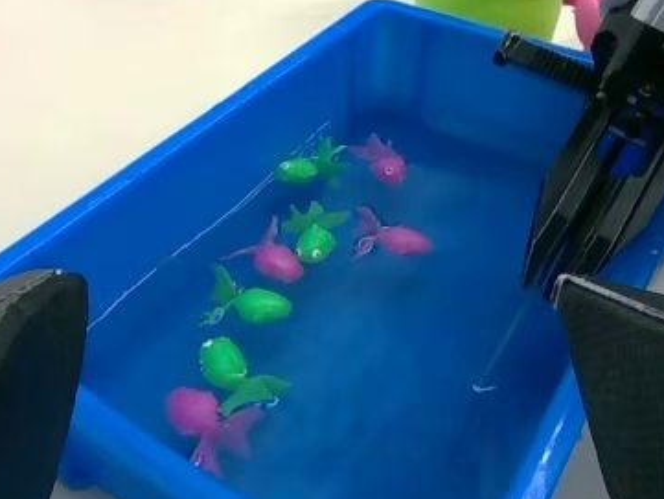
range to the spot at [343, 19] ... 36.8 cm.
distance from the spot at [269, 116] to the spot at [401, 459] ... 16.4 cm.
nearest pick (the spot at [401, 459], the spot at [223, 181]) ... The spot at [401, 459].
